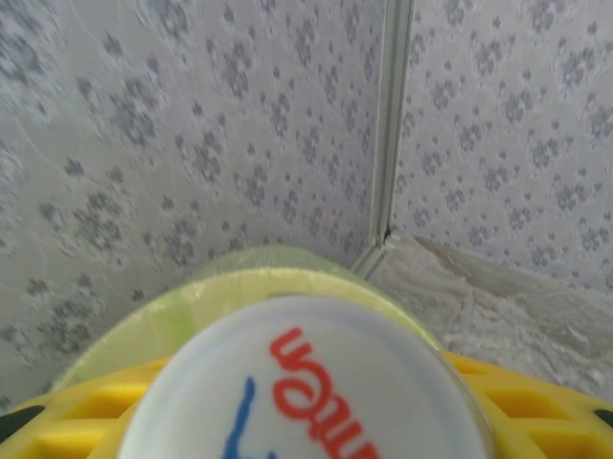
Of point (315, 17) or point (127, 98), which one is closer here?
point (127, 98)

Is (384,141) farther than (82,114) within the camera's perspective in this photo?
Yes

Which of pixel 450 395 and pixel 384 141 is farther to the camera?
pixel 384 141

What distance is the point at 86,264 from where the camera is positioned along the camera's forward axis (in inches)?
11.11

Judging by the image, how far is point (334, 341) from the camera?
6.6 cm

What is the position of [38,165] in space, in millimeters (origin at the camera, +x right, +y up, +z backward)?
(-171, 40, -234)

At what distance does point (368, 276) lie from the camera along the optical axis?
2.348ft

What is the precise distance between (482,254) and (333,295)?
1.775 feet

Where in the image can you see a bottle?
(306, 393)

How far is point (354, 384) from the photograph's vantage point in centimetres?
6.1

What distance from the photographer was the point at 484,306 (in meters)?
0.642

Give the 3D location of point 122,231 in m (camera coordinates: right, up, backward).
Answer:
(-0.152, -0.001, -0.300)

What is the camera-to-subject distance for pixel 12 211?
230mm

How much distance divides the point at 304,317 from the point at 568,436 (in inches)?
1.77

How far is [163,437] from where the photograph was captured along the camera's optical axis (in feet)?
0.180

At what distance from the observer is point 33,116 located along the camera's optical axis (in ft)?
0.733

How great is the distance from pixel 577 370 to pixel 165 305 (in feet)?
1.903

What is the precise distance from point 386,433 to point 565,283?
0.767 meters
